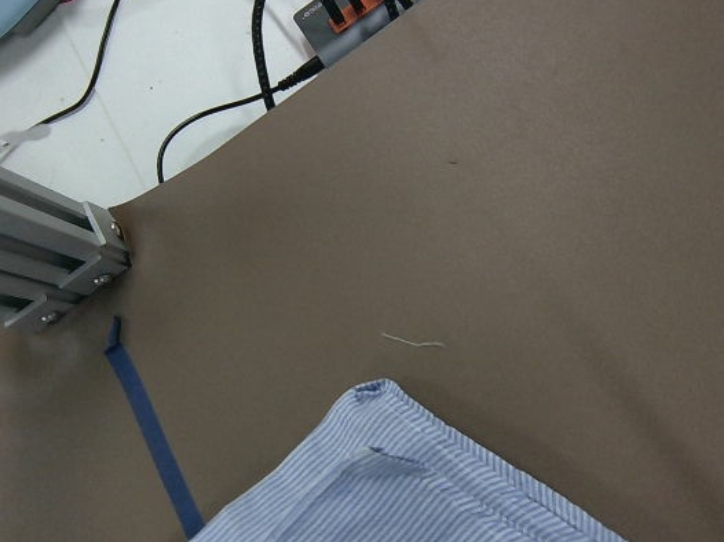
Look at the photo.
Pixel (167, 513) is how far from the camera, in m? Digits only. 0.288
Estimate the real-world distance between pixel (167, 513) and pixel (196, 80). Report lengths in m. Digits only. 0.308
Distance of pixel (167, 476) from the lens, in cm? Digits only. 29.2
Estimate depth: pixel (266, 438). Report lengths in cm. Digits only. 28.3
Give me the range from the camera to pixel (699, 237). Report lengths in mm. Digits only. 253
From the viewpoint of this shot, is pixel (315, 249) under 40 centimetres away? Yes.
